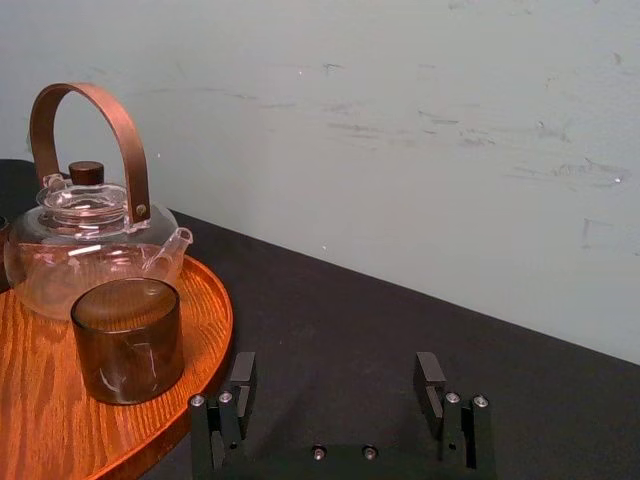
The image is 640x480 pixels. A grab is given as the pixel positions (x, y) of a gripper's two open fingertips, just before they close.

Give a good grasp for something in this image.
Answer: [[59, 356], [195, 330]]

